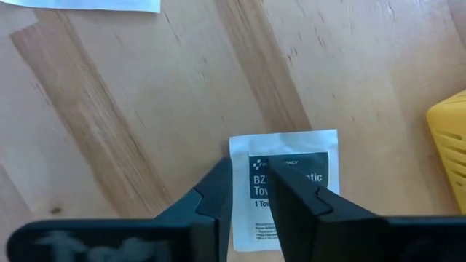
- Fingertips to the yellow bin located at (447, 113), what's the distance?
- 8.0 centimeters.
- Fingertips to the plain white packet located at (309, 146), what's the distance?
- 2.7 centimeters.
